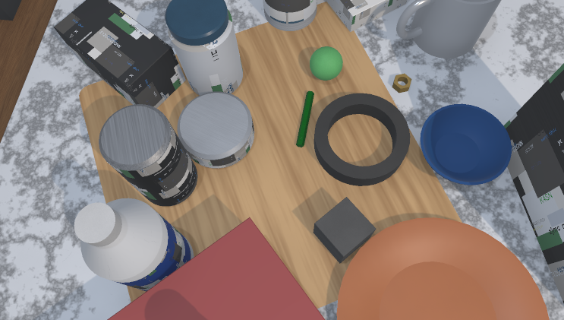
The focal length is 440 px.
[request] Please report the distance between the lens and the box at (x=121, y=52). Use cm.
[reply] 49.4 cm.
[request] How far into the scene is the jar at (x=205, y=41), counting from the camera, in cm?
[reply] 44.3 cm.
[request] At what distance from the camera does the surface at (x=293, y=270) appear, in cm?
[reply] 46.6 cm.
[request] Compute the depth of the cube at (x=343, y=229) in camera coordinates. Use cm.
[reply] 43.7 cm.
[request] Find the distance between the surface at (x=104, y=163) and the camera. Use cm.
[reply] 52.0 cm.
[request] Measure the straight-line distance from the surface at (x=293, y=270) to the jar at (x=205, y=41). Use cm.
[reply] 25.2 cm.
[request] Please estimate how far the cube at (x=343, y=229) lies from the box at (x=121, y=52). Use cm.
[reply] 31.0 cm.
[request] distance from camera to the surface at (x=242, y=218), in cm?
[reply] 48.9 cm.
